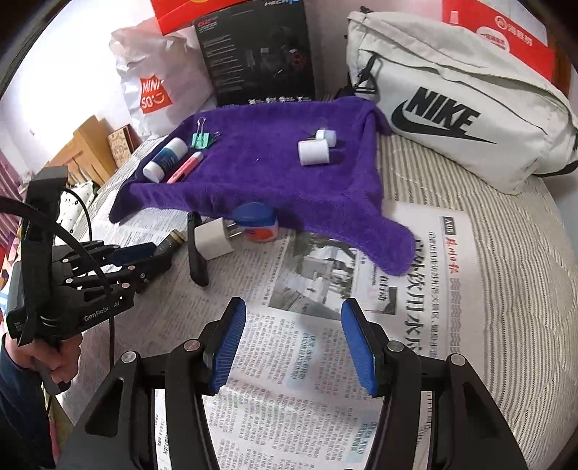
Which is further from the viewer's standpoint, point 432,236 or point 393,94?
point 393,94

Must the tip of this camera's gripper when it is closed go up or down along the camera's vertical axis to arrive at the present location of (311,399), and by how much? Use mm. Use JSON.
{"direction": "down", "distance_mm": 59}

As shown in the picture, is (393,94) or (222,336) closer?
(222,336)

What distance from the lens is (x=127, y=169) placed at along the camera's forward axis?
36.1 cm

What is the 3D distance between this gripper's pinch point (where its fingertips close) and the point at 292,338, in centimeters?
3.5

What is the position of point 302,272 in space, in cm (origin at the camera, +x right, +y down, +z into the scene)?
(0.7, 2.1, 17.7)

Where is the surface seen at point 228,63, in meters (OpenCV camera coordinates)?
(-0.122, -0.340, 0.298)

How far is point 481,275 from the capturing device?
0.143m

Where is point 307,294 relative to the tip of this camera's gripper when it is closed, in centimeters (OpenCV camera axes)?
(0.9, 0.0, 3.7)

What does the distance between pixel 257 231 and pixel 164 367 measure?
13.3 cm

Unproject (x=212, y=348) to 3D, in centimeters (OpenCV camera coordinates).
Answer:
(-3.0, 3.8, 7.3)

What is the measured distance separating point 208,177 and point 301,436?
288 mm

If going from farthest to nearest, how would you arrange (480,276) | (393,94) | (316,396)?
1. (393,94)
2. (480,276)
3. (316,396)

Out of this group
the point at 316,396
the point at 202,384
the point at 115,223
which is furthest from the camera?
the point at 115,223

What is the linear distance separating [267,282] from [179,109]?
1.340 ft

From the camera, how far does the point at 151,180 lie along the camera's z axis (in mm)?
276

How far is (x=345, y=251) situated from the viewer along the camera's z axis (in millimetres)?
181

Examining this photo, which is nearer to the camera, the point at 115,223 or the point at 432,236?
the point at 432,236

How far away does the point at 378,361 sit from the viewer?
0.068m

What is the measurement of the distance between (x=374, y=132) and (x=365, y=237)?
148 millimetres

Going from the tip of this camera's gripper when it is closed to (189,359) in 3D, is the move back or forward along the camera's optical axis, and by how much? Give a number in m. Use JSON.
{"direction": "back", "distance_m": 0.064}

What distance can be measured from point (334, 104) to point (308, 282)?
26.1 centimetres

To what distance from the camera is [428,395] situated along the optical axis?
0.333ft

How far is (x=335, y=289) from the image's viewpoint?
165 mm

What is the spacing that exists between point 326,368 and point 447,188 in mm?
228

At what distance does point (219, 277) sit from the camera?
0.185 meters

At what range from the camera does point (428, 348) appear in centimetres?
12.5
